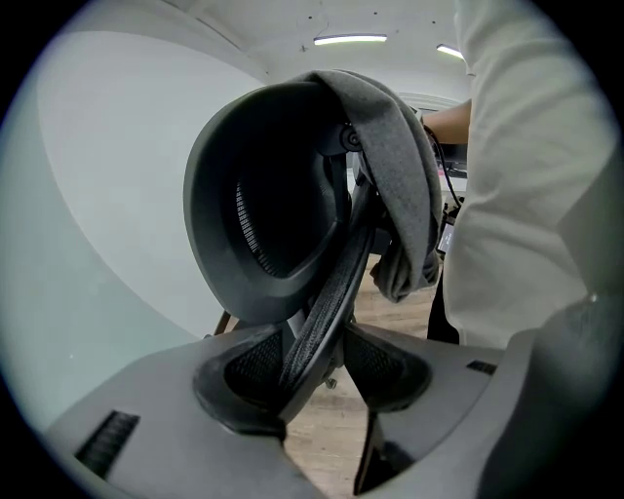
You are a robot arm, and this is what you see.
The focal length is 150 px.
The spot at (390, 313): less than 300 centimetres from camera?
Yes
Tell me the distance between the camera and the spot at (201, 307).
Around 101.4 centimetres
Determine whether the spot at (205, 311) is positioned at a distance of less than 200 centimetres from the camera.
Yes
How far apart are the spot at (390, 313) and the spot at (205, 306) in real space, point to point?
Around 157.8 centimetres
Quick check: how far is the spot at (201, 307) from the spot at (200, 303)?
Around 3.5 centimetres
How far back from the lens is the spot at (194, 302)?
Around 95.8 centimetres
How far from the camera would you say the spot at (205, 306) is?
Around 105.2 centimetres
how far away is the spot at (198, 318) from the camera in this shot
Around 96.1 centimetres
